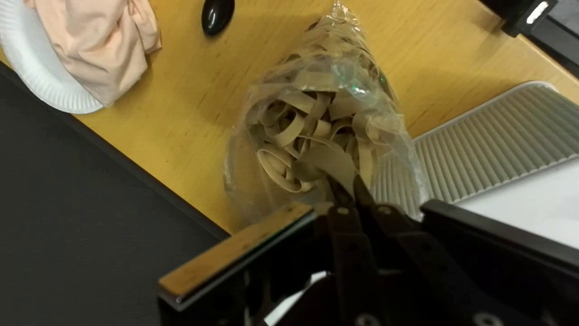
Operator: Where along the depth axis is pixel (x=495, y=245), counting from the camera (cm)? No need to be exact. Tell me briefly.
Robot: Estimated at 10 cm.
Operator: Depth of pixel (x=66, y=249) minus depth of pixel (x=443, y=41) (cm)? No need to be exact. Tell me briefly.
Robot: About 14 cm further away.
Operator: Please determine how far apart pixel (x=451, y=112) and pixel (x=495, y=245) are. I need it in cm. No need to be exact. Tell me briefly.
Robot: Just about 33 cm.
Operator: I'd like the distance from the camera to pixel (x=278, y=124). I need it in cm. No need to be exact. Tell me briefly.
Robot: Roughly 30 cm from the viewpoint.
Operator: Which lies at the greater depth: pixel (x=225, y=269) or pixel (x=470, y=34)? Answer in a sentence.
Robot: Pixel (x=470, y=34) sits farther back.
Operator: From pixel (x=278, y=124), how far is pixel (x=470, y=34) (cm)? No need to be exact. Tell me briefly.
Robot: approx 23 cm
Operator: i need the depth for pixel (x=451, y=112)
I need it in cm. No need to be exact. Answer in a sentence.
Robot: The camera is 39 cm from pixel (x=451, y=112).
